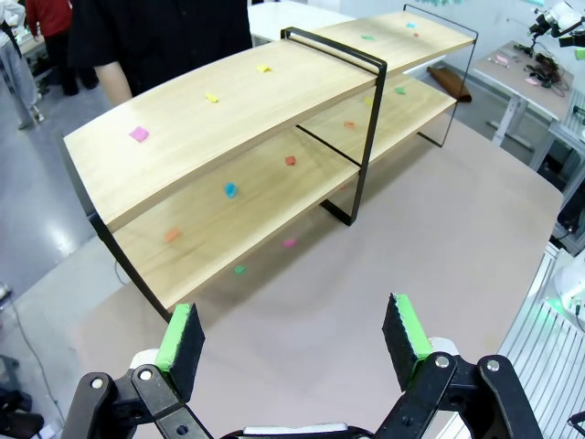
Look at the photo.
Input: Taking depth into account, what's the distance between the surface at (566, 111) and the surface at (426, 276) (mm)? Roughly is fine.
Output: 1578
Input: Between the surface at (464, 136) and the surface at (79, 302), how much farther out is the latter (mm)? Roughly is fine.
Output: 476
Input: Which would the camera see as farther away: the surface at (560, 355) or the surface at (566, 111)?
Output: surface at (566, 111)
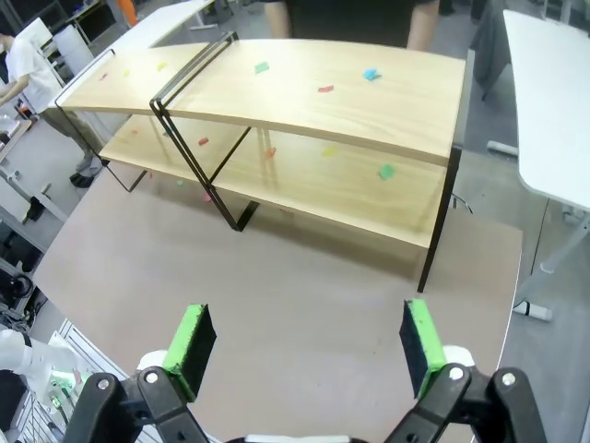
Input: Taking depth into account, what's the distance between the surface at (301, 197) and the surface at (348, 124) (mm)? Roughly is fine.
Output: 205
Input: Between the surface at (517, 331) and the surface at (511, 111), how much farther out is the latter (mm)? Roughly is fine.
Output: 660
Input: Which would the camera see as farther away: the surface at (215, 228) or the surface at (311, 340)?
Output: surface at (215, 228)
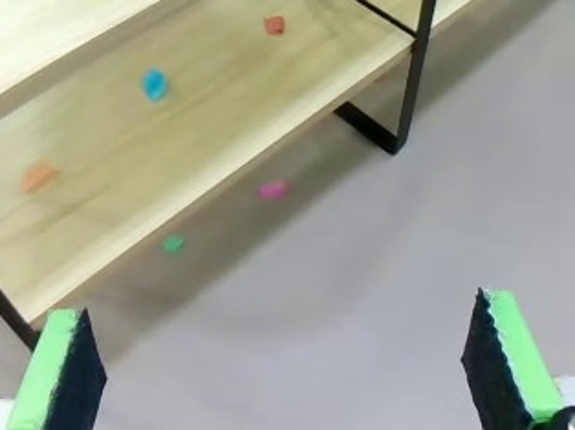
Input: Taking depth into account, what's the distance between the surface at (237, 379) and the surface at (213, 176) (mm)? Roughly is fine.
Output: 191
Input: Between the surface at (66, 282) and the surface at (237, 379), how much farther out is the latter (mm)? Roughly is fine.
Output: 132
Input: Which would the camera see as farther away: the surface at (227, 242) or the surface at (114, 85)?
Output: surface at (227, 242)
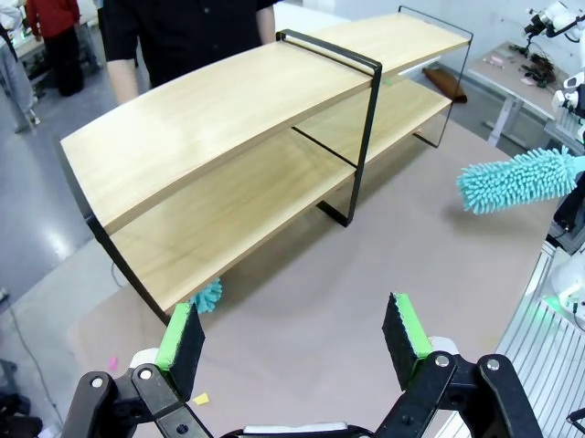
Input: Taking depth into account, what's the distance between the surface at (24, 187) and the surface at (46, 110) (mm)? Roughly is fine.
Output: 1202
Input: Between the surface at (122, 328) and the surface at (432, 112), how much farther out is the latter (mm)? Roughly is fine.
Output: 156
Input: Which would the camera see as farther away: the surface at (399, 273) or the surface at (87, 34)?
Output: surface at (87, 34)
